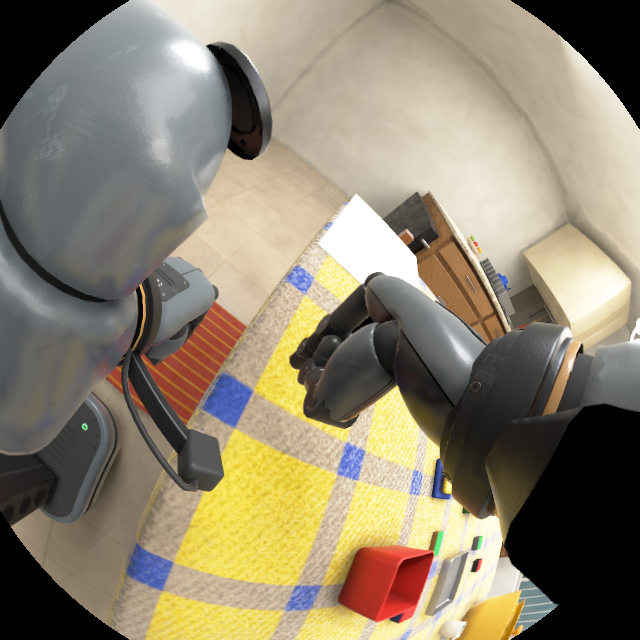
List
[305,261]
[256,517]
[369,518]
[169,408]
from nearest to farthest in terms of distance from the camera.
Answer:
[169,408]
[256,517]
[369,518]
[305,261]

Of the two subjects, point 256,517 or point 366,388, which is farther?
point 256,517

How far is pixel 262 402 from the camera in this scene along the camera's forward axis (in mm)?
198

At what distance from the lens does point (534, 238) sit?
6.663 ft

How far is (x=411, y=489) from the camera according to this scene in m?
0.260

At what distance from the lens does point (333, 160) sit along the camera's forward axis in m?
2.407

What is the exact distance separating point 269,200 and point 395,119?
6.285ft

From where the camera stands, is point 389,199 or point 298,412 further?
point 389,199

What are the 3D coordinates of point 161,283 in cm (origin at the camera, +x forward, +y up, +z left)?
(12.6, 2.5, 10.9)

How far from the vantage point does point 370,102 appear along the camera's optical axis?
1.714 metres

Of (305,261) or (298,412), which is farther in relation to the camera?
(305,261)

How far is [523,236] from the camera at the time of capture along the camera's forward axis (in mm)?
2107

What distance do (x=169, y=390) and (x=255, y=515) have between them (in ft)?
2.545

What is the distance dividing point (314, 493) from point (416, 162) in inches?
121.92

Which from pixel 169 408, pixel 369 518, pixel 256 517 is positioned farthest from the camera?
pixel 369 518

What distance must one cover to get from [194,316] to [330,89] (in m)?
3.195

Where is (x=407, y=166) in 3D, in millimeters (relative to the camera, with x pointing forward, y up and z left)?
(2183, 1904, -1085)

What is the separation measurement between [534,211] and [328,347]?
12.101 feet

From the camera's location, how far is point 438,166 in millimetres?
2036

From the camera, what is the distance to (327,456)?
0.212m

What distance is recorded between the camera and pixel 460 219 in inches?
94.29

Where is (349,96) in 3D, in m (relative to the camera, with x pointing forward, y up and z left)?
(1.715, 2.677, -0.353)

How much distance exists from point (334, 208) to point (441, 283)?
1454 millimetres
